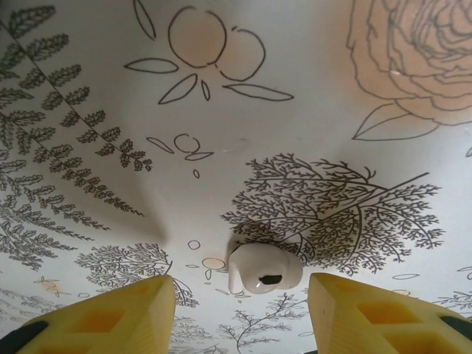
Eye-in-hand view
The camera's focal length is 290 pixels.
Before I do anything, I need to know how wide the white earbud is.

Probably around 0.6 in.

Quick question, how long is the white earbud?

I'd guess 1.0 in.

